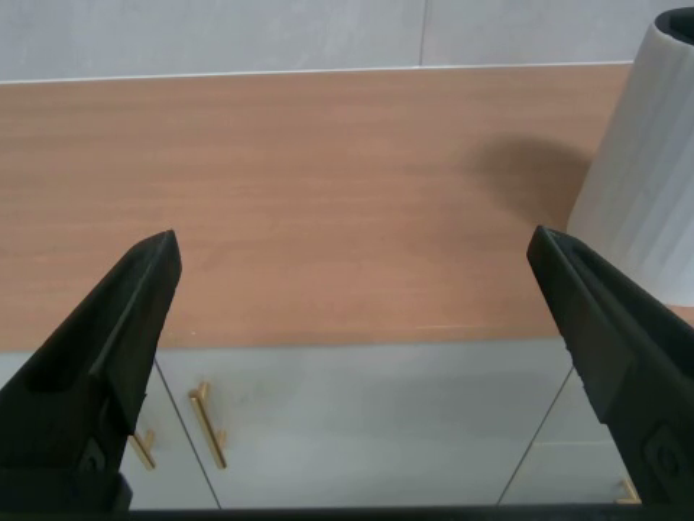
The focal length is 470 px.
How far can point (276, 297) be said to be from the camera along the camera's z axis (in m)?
0.422

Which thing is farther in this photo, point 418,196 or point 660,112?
point 418,196

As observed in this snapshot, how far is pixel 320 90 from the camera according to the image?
0.748 meters

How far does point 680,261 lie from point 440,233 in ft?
0.658

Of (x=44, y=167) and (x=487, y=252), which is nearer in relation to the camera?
(x=487, y=252)

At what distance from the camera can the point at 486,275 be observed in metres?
0.447

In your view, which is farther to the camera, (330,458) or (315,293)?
(330,458)

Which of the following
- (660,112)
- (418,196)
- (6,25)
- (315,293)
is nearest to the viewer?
(660,112)

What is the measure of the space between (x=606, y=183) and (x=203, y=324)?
1.170 feet

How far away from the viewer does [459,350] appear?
0.403 metres

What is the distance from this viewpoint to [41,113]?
689 mm

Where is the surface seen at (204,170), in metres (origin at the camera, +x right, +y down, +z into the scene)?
(-0.176, -0.111, 0.574)

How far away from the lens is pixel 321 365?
1.338 ft

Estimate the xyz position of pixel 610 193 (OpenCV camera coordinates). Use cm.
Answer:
(21.4, -5.5, 39.6)

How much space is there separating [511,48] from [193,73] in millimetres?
543

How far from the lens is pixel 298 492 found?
2.165 feet

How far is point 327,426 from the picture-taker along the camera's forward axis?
498mm

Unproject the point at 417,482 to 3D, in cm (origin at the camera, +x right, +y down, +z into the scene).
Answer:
(9.7, 31.0, 66.0)

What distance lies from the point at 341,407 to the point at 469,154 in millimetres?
350

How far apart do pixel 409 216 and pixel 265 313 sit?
19.4 centimetres

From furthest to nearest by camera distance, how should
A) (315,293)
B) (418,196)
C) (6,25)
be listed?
(6,25)
(418,196)
(315,293)

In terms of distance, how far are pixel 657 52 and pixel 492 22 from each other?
1.692ft

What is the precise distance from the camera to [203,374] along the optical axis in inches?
15.92
